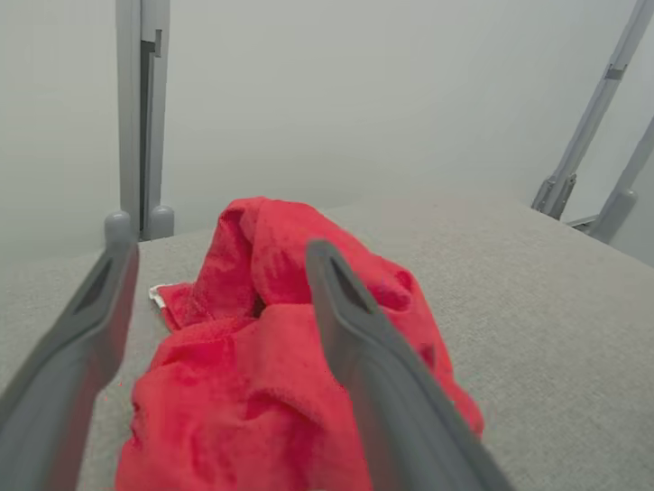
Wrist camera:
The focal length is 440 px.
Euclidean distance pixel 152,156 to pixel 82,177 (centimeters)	10.4
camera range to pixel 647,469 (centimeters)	29.1
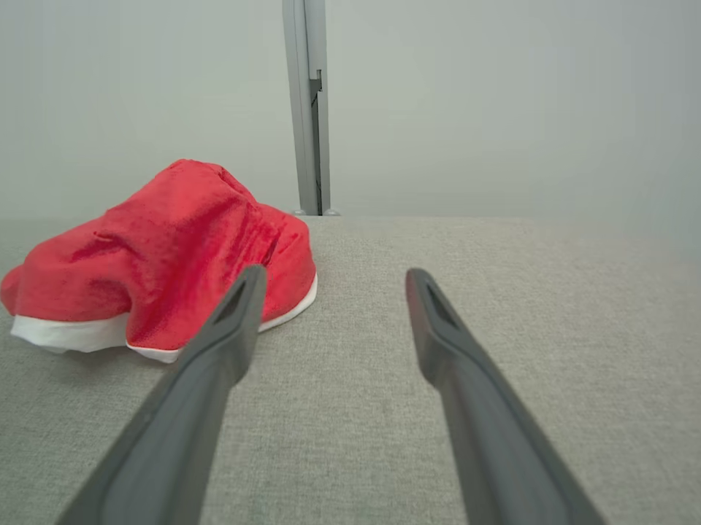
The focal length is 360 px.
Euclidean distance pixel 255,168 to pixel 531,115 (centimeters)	50.6
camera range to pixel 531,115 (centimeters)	61.0
